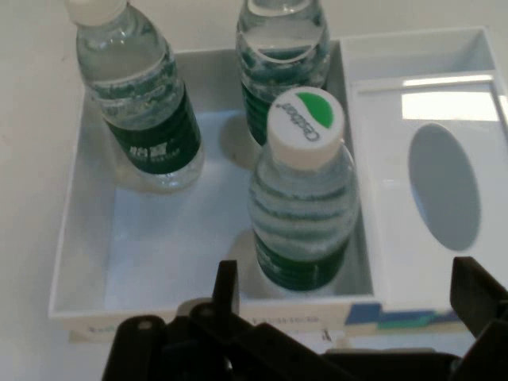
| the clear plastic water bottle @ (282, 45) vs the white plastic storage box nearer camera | The clear plastic water bottle |
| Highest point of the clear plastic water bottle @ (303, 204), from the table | 19.2cm |
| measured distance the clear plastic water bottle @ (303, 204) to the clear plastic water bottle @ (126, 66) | 13.5cm |
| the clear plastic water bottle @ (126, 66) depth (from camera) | 28.1cm |
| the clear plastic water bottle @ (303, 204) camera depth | 23.3cm |
